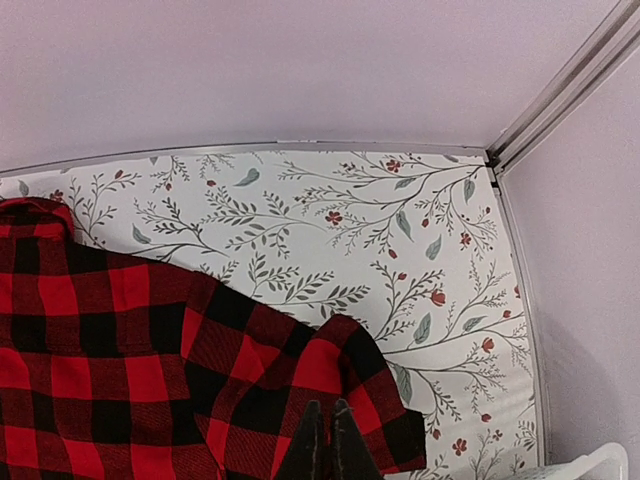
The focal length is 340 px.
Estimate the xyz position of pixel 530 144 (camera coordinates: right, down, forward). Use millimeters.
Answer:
(259, -116, 358)

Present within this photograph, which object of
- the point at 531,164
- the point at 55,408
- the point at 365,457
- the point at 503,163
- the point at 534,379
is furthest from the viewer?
the point at 503,163

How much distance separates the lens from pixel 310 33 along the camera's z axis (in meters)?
0.23

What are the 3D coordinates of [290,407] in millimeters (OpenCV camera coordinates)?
(-22, 119, 220)

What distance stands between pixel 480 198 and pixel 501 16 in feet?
0.67

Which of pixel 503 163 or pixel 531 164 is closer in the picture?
pixel 531 164

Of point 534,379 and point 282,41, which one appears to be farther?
point 534,379

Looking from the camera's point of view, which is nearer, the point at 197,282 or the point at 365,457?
the point at 365,457

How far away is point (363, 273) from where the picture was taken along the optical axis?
310 millimetres

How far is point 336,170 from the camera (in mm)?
343

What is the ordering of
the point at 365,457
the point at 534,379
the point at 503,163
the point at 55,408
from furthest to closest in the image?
the point at 503,163
the point at 534,379
the point at 55,408
the point at 365,457

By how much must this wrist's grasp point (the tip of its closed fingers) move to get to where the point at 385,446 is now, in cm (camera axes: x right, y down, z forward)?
(4.5, 9.9, 12.0)

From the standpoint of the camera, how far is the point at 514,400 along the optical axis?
287 mm

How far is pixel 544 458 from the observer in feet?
0.89

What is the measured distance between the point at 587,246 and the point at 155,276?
43.1cm

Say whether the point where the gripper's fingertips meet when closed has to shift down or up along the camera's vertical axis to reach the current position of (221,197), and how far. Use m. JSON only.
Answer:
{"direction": "up", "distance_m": 0.091}

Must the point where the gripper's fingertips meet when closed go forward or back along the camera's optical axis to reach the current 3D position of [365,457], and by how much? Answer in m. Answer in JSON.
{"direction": "back", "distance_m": 0.030}

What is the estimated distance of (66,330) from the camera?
23.8cm

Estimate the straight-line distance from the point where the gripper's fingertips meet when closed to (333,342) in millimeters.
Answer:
161

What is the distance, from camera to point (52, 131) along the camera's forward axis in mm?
263

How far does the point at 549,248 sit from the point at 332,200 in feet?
0.88

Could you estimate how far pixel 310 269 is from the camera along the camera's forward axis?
0.998ft

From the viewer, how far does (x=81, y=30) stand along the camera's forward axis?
175 mm

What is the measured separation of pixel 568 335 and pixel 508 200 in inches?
7.33

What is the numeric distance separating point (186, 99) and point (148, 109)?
0.131 feet

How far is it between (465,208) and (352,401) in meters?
0.24

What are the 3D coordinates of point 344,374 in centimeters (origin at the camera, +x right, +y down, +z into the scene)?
(1.7, 10.3, 24.3)
